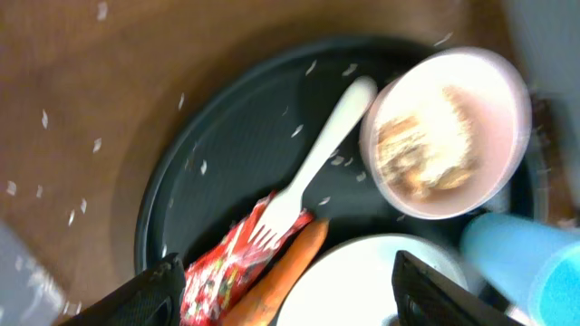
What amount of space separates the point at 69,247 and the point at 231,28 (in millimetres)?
212

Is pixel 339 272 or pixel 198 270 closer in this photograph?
pixel 198 270

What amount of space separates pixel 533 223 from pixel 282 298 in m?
0.224

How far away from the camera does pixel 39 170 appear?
21.4 centimetres

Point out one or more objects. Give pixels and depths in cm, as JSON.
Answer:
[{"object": "sausage", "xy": [285, 271], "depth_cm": 24.3}, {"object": "wrapper", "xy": [230, 271], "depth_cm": 24.4}]

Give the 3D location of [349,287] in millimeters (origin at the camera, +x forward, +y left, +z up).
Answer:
(274, -55, -116)

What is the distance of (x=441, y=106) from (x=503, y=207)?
13.8 cm

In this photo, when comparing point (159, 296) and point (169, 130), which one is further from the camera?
point (169, 130)

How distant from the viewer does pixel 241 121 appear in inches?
9.01

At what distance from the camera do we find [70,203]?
0.222 metres

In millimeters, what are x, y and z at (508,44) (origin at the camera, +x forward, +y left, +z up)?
(260, -195, 107)

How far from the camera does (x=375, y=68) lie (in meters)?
0.238

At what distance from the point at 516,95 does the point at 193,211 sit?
0.859 feet

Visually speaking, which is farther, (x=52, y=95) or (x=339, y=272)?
(x=339, y=272)

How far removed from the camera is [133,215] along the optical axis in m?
0.233

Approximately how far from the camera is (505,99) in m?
0.218

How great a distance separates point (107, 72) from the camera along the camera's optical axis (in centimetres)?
21.0

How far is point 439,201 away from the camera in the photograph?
236 millimetres
